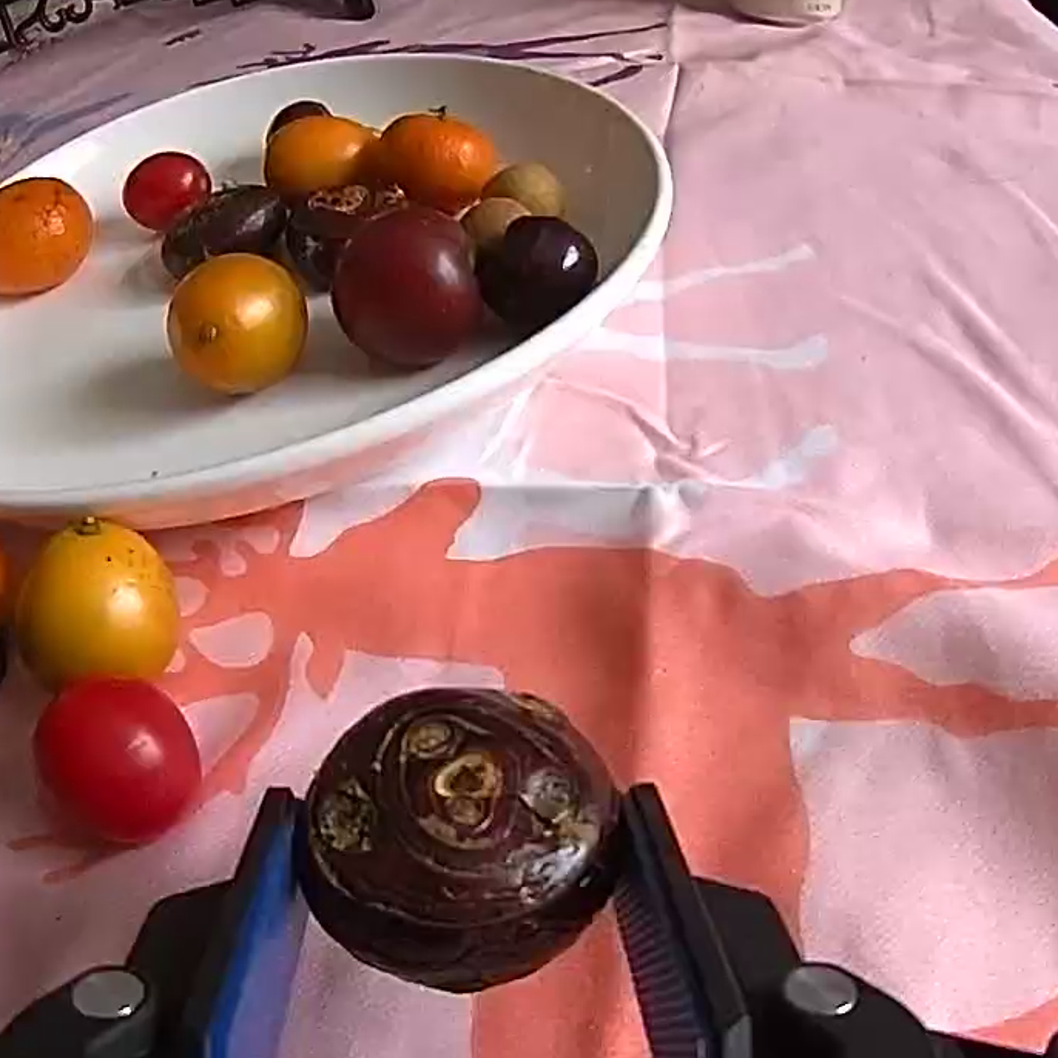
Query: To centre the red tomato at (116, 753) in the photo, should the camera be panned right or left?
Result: Left.
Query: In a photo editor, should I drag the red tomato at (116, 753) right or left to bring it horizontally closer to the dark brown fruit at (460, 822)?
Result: Right.
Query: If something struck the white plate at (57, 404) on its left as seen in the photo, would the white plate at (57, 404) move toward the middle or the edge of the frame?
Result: The middle.
